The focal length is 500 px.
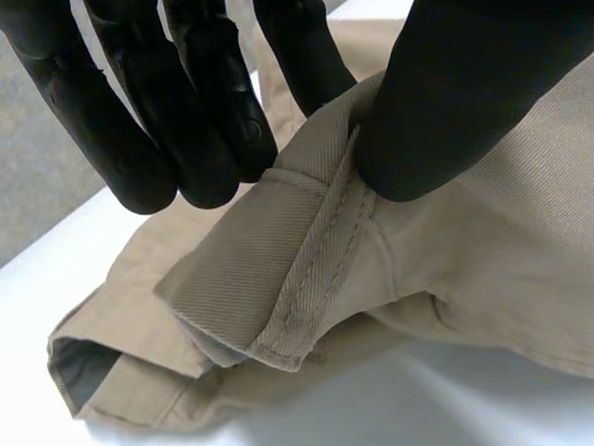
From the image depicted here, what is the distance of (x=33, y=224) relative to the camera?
0.666 meters

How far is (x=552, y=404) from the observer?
19.4cm

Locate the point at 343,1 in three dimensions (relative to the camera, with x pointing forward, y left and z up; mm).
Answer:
(721, -67, 324)

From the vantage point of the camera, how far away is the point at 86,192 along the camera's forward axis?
676 millimetres

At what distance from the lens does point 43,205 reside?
660 millimetres

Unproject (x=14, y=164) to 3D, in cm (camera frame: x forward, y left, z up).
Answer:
(62.1, 36.9, 7.6)

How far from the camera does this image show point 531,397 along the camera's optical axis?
7.83 inches

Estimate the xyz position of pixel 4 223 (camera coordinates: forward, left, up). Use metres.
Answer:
(0.649, 0.399, 0.000)

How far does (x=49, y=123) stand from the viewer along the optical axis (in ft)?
2.019

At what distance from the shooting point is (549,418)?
0.192m

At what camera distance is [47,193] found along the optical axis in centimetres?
65.6

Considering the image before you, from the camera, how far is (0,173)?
2.029 feet
